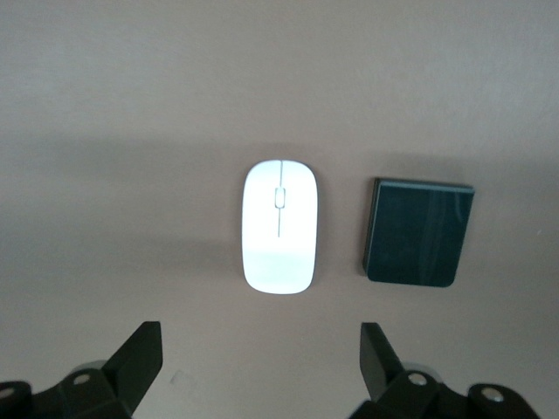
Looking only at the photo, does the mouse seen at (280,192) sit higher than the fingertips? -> yes
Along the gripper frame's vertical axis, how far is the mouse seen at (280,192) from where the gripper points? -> up by 0.070 m
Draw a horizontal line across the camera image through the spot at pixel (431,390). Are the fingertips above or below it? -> above
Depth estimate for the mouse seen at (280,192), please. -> 0.250 m
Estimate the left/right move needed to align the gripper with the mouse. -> right by 0.009 m
